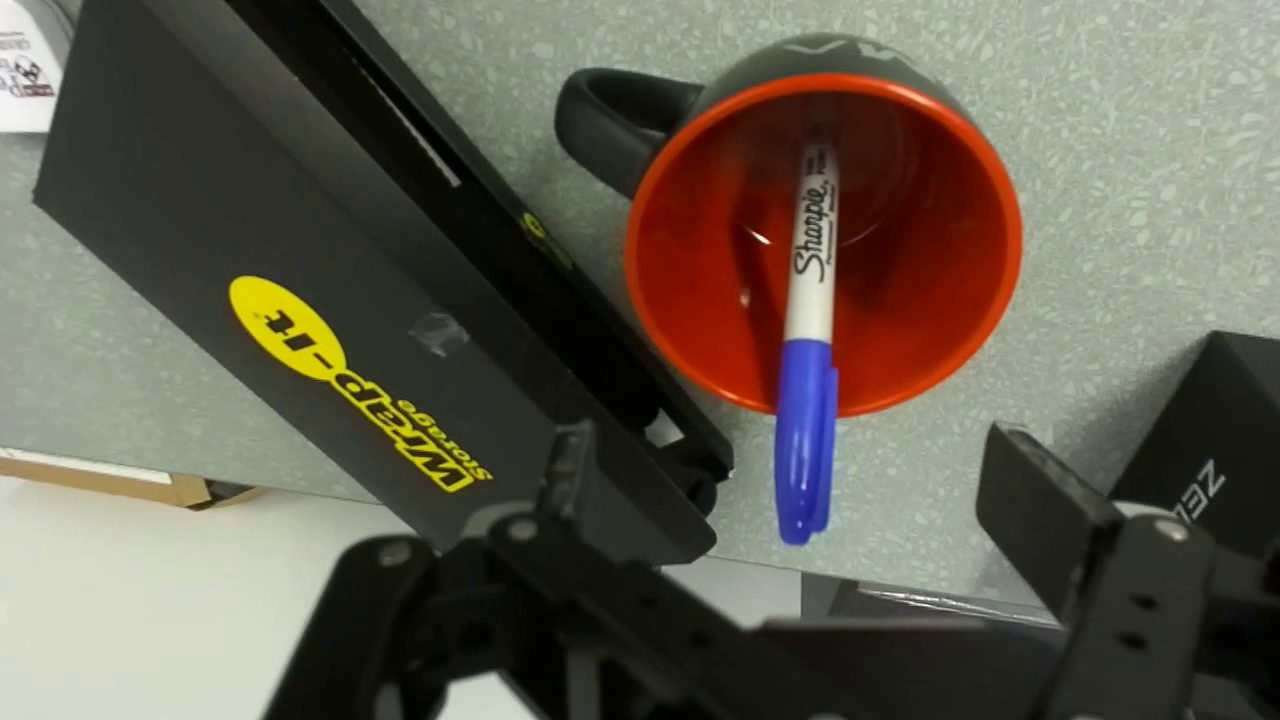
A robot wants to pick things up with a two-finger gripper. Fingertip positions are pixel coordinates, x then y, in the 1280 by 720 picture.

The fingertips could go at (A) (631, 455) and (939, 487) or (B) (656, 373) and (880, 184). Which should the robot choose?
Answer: B

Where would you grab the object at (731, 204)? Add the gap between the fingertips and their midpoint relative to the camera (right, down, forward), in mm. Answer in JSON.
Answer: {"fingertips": [[629, 358], [967, 398]], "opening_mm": 88, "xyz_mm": [39, 4, 193]}

